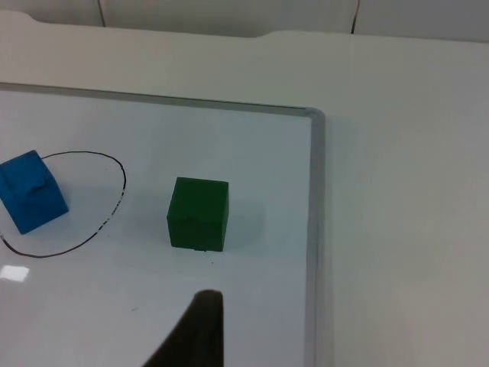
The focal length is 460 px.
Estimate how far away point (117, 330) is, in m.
0.39
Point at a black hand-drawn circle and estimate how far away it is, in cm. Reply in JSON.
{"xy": [85, 199], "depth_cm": 48.6}
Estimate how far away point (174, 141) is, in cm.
54.5
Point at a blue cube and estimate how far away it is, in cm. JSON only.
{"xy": [30, 192], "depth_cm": 42.4}
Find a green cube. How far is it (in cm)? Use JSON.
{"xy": [199, 215], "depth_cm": 41.1}
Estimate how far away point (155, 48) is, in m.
0.68
